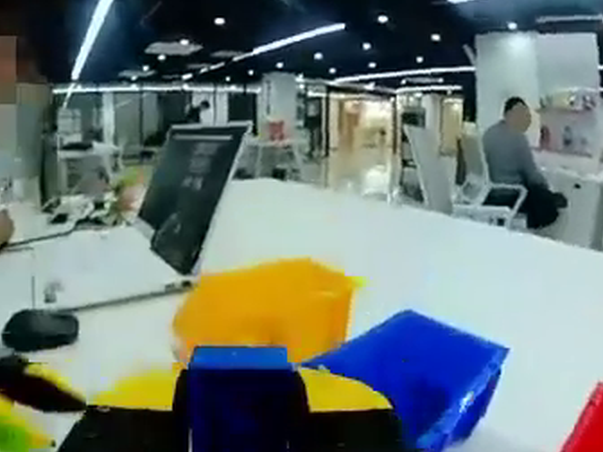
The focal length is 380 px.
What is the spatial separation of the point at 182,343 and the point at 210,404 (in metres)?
0.333

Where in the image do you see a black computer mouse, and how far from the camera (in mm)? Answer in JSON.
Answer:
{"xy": [40, 330], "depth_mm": 344}

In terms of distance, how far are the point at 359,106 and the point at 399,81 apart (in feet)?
2.327

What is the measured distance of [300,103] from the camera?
16.683 ft

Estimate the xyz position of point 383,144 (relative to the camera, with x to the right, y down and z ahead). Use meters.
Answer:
(1.178, -1.128, 5.209)

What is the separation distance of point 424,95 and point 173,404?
5.561 m

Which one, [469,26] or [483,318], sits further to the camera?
[469,26]

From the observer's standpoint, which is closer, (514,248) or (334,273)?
(334,273)

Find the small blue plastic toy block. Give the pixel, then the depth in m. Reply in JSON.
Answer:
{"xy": [239, 422], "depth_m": 0.102}

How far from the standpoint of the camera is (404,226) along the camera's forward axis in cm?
91.9

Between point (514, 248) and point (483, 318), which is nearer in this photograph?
point (483, 318)

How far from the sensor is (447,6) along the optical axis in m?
3.592

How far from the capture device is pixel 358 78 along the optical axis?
16.565 feet

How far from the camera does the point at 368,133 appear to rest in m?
5.182

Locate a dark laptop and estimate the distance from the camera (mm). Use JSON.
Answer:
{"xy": [189, 196], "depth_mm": 628}

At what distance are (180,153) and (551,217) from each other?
265.8 centimetres

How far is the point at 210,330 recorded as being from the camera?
0.352 m

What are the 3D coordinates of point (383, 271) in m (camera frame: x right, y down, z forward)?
(0.142, 0.080, 0.645)

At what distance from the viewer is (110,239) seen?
71.4 centimetres

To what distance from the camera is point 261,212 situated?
105.7cm
